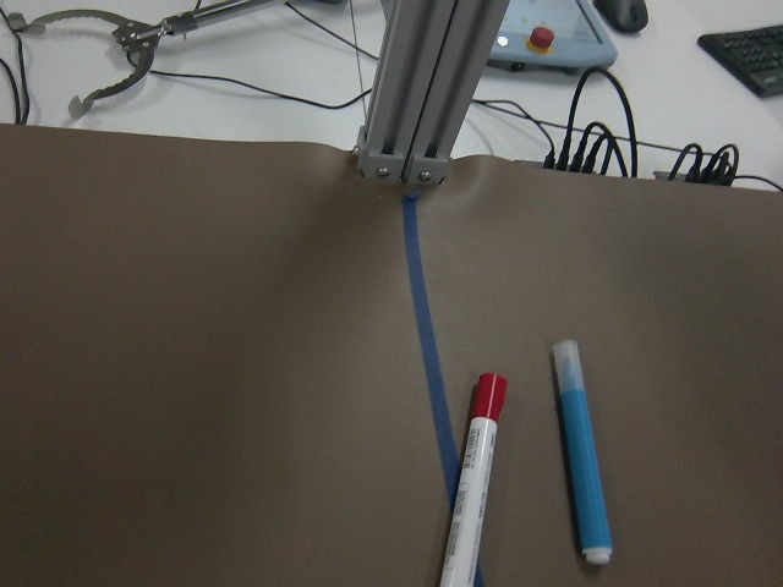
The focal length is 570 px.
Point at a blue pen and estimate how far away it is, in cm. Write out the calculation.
Location: (585, 476)
Edge pixels: (562, 341), (599, 564)
Size in pixels = sqrt((599 - 562)^2 + (564 - 341)^2) = 226 px
Real size: about 13.2 cm
Distance = focal length * real size / size in pixels = 570 * 13.2 / 226 = 33.3 cm
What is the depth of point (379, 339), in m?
0.351
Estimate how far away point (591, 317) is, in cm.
39.7
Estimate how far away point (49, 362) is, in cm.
30.1
